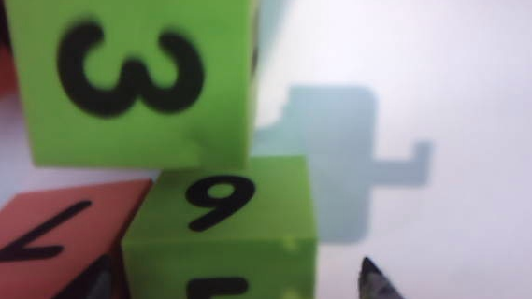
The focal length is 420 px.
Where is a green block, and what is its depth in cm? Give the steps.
Location: (219, 244)
Edge pixels: (122, 241), (316, 241)
Apparent size = 316 − 122 = 194 px
Actual size ≈ 5.1 cm
Depth = focal length × actual size ÷ apparent size = 420 × 5.1 ÷ 194 = 11.0 cm
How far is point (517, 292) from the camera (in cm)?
17.6
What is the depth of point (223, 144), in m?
0.100
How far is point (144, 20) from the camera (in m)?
0.090
